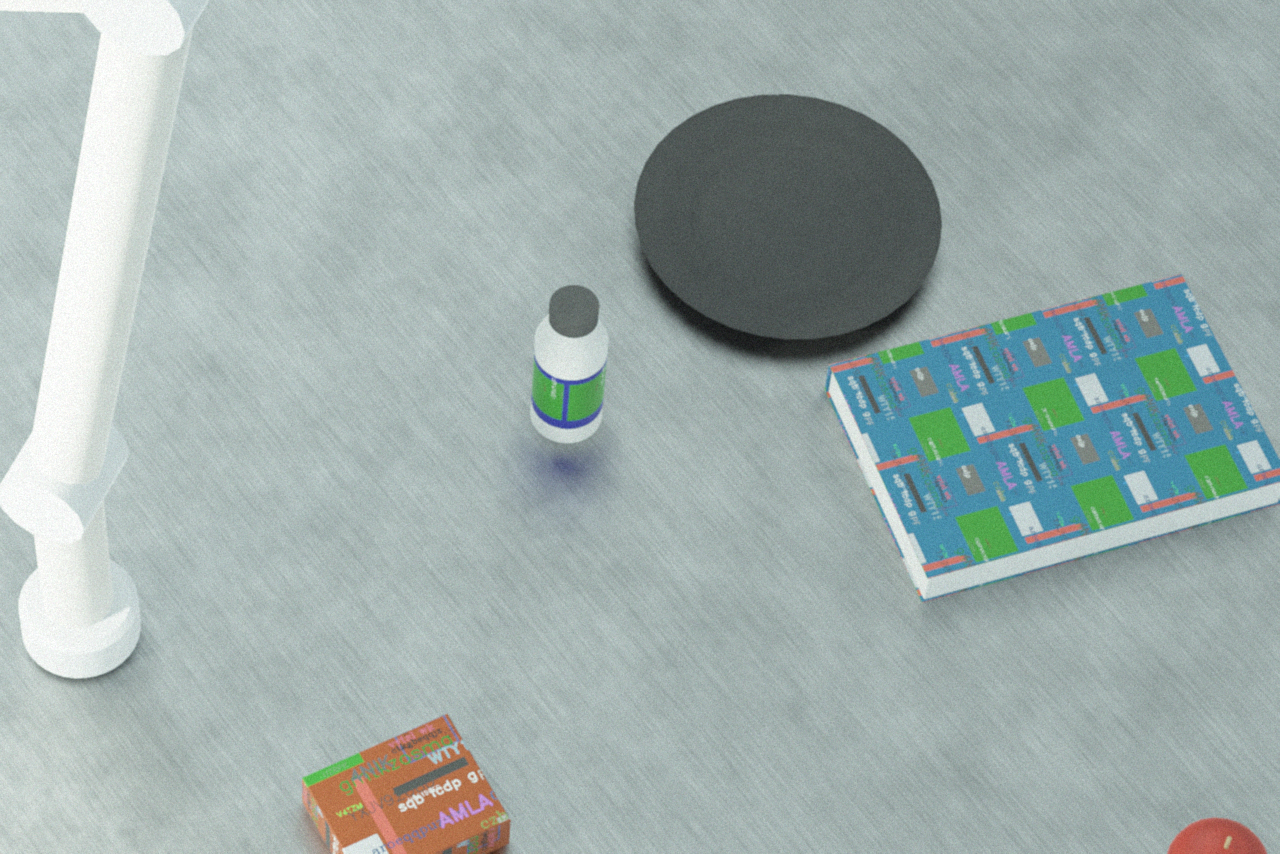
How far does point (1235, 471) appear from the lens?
7.726 ft

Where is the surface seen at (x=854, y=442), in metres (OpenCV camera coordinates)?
(0.132, 0.010, 2.379)

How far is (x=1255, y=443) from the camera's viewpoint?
2.367 metres

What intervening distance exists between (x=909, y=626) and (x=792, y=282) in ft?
0.850

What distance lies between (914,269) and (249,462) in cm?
44.0

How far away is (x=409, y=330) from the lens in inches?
95.00

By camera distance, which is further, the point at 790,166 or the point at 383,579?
the point at 790,166

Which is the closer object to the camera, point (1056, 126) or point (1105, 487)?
point (1105, 487)

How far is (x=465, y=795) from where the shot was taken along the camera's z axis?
2195 millimetres

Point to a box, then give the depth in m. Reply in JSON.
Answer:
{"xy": [408, 798], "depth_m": 2.191}

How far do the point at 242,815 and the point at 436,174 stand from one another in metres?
0.481

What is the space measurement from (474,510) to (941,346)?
310 mm

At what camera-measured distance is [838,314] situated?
242.4cm

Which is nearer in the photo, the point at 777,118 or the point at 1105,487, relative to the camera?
the point at 1105,487

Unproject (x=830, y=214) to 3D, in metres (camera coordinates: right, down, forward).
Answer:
(0.122, -0.137, 2.479)

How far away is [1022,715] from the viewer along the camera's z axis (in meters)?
2.280

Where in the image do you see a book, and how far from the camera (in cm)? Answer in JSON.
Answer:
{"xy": [1053, 436], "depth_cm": 236.2}

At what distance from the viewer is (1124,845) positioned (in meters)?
2.235

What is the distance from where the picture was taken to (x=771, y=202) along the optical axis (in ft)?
8.143
